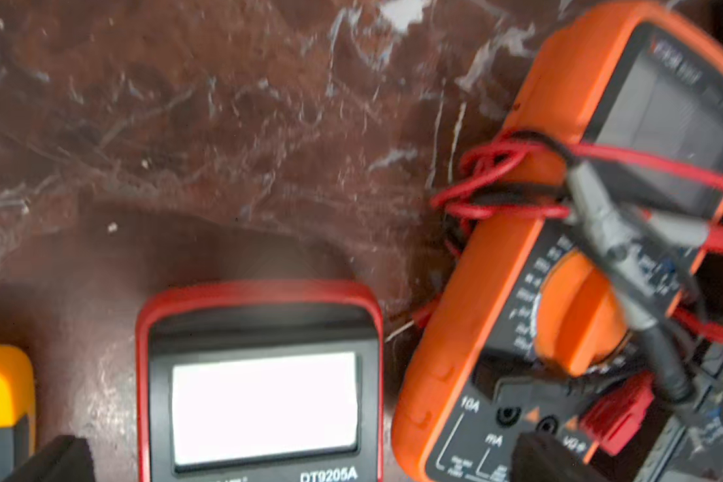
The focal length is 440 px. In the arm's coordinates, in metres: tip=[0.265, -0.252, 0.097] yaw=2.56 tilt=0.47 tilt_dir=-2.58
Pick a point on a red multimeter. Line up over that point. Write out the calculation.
Red multimeter: at (257, 355)
Going straight down, the gripper lands at: (268, 361)
Gap right in the image ≈ -0.004 m
Gap up in the image ≈ 0.002 m
Image right, in the arm's axes = (cos(yaw), sin(yaw)) = (cos(2.56), sin(2.56)) = (-0.836, 0.549)
Image up, in the arm's axes = (-sin(yaw), cos(yaw)) = (-0.549, -0.836)
Move = gap right × image right + gap up × image up = -0.004 × (-0.836, 0.549) + 0.002 × (-0.549, -0.836) = (0.002, -0.004) m
Target = tip + move = (0.265, -0.252) + (0.002, -0.004) = (0.267, -0.256) m
Distance to move = √(0.002² + (-0.004)²) = 0.004 m
Lined up already (within 0.02 m)? 0.004 < 0.02, so yes
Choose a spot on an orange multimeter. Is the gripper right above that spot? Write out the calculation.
Orange multimeter: at (632, 80)
Going straight down, the gripper lands at: (268, 361)
Gap right in the image ≈ 0.115 m
Gap up in the image ≈ 0.086 m
Image right, in the arm's axes = (cos(yaw), sin(yaw)) = (cos(2.56), sin(2.56)) = (-0.836, 0.549)
Image up, in the arm's axes = (-sin(yaw), cos(yaw)) = (-0.549, -0.836)
Move = gap right × image right + gap up × image up = 0.115 × (-0.836, 0.549) + 0.086 × (-0.549, -0.836) = (-0.143, -0.009) m
Target = tip + move = (0.265, -0.252) + (-0.143, -0.009) = (0.122, -0.261) m
Distance to move = √((-0.143)² + (-0.009)²) = 0.143 m
Lined up (within 0.02 m)? 0.143 ≥ 0.02, so no
